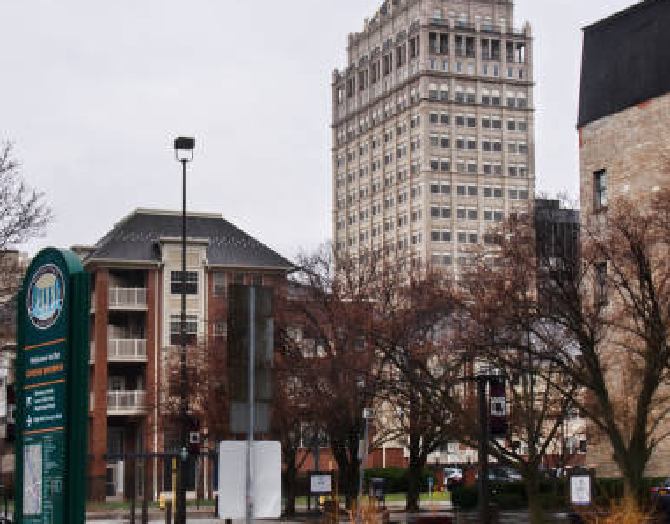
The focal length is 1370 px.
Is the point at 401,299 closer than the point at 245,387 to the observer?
No

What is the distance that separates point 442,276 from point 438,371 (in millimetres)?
8521

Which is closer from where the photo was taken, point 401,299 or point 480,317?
point 480,317

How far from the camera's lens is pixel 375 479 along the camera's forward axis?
70065 millimetres

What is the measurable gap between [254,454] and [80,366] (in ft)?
23.1

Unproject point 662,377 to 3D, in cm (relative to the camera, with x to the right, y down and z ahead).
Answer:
(848, 299, 3544)

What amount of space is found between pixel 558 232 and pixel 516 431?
578 inches

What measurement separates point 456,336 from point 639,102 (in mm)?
17944

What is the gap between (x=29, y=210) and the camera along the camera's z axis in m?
32.8

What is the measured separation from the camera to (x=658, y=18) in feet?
179

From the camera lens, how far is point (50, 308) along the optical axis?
8.56m

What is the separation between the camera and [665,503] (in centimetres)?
3882

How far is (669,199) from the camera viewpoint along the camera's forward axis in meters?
34.0

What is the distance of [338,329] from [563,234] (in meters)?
13.7

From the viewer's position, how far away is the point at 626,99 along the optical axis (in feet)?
183

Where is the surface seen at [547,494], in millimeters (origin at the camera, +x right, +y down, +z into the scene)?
(8360, 9155, 53687)

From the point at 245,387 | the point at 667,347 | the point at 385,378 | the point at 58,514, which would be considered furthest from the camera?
the point at 385,378

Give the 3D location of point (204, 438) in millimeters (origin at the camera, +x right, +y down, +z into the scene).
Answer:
(-5555, 7546, 58379)

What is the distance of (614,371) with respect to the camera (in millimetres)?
54207

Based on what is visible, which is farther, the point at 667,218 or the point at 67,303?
the point at 667,218

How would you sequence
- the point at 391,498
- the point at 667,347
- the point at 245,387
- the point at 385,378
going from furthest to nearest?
1. the point at 391,498
2. the point at 385,378
3. the point at 667,347
4. the point at 245,387

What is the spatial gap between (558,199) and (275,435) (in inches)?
702

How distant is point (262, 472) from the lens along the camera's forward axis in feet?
49.3
